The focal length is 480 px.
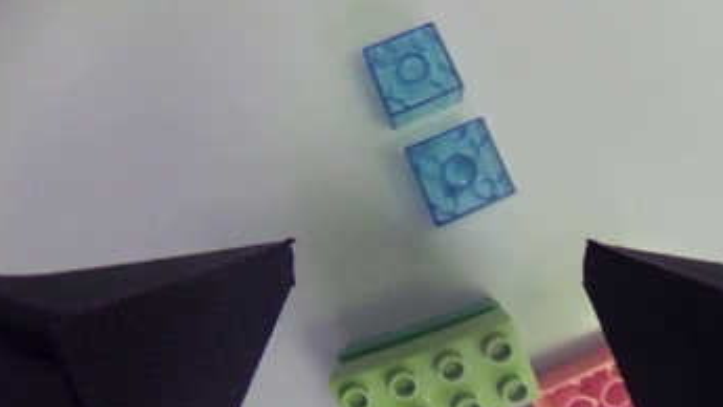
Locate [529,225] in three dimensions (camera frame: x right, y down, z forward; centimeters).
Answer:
(6.7, 1.0, 18.5)

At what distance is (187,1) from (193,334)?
7.73 inches

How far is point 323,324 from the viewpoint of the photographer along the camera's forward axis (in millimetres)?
194

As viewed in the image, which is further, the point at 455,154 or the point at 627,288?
the point at 455,154

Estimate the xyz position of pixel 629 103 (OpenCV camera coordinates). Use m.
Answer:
(0.117, -0.041, 0.182)

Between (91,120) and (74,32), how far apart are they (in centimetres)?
5.9

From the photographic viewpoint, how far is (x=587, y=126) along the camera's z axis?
184 mm

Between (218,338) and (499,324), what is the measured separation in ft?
0.298

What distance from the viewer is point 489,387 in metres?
0.143

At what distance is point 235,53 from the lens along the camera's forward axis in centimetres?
21.0

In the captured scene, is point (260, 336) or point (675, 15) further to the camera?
point (675, 15)

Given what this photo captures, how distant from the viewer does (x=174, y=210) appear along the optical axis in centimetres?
20.8

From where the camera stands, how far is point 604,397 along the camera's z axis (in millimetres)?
155

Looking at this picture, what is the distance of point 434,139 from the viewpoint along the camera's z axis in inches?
6.75

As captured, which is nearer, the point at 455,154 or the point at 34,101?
the point at 455,154

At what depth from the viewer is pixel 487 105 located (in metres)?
0.191

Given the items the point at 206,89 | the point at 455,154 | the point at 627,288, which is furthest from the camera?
the point at 206,89

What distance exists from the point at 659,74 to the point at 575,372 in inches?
5.37

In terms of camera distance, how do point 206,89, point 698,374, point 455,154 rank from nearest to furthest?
point 698,374 < point 455,154 < point 206,89

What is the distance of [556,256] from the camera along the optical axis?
0.182 metres

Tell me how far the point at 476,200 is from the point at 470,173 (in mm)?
10

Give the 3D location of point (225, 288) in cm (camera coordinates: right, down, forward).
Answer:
(-2.6, 1.6, 8.7)

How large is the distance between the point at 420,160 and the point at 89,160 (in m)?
0.170
